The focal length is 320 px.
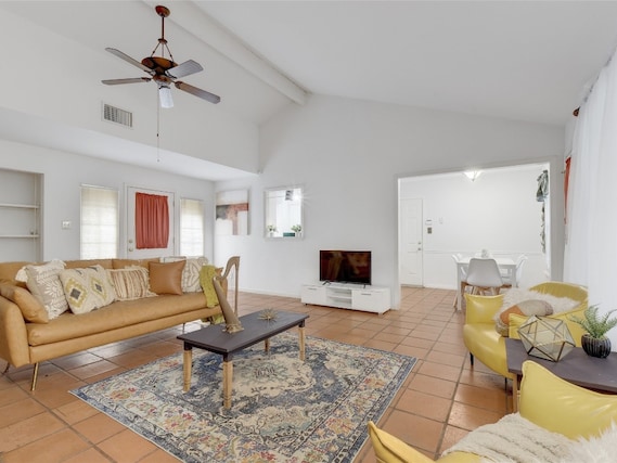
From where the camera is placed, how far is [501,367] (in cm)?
228

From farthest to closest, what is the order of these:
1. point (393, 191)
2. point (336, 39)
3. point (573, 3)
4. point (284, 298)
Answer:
point (284, 298) > point (393, 191) > point (336, 39) > point (573, 3)

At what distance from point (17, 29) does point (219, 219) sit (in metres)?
4.48

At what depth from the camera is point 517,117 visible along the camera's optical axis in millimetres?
3998

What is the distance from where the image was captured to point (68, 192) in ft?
15.7

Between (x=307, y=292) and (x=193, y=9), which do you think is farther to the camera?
(x=307, y=292)

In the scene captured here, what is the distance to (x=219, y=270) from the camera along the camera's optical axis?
162 inches

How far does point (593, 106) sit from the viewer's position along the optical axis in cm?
249

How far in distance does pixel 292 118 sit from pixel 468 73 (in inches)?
139

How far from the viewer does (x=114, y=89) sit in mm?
3992

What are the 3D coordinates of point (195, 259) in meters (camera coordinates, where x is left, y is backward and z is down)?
(1.49, -4.09, 0.37)

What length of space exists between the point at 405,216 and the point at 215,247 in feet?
14.7

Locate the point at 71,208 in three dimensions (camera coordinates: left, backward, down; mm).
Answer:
(3746, -4801, -358)

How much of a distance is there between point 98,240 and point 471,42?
225 inches

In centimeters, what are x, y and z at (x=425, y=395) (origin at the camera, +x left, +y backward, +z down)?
(-87, -238, 122)

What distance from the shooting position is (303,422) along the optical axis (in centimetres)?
198

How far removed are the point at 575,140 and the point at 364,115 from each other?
2.97 m

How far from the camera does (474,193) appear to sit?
6.81m

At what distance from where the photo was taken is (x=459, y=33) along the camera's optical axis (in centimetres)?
249

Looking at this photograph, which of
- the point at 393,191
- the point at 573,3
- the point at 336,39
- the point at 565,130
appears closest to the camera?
the point at 573,3

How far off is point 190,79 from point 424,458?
515cm

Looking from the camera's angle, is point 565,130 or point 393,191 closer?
point 565,130
